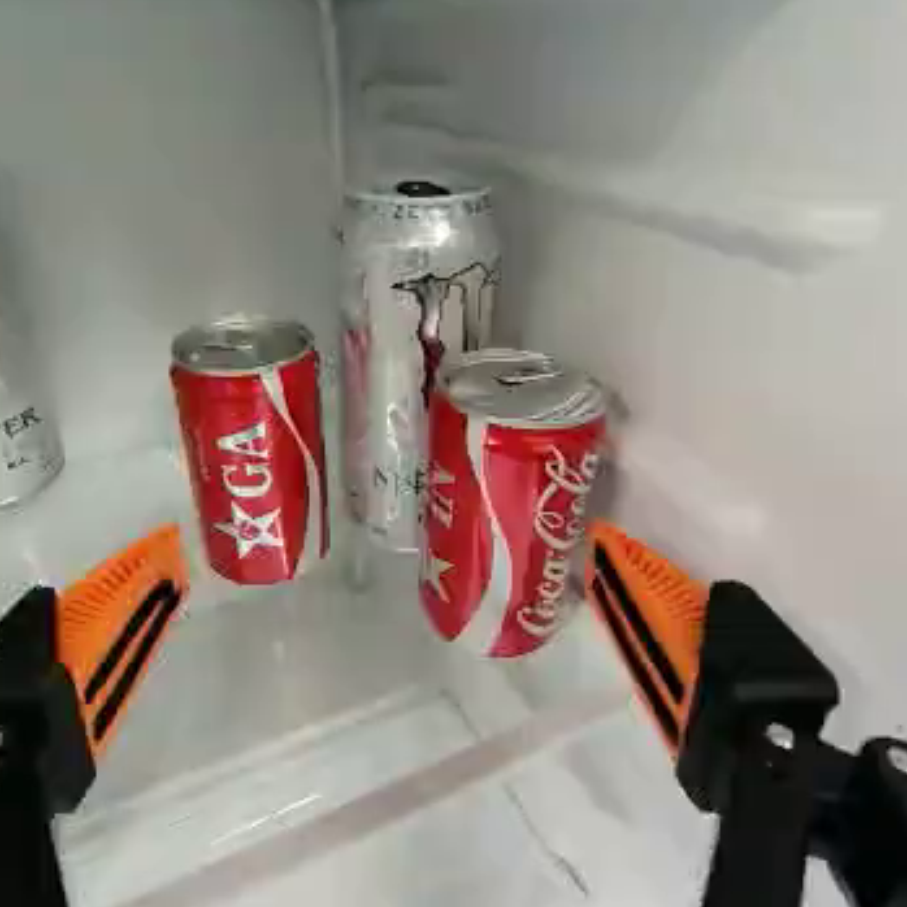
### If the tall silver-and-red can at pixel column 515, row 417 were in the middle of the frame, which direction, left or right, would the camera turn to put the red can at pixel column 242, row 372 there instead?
left

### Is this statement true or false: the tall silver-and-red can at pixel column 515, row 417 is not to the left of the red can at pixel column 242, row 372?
true

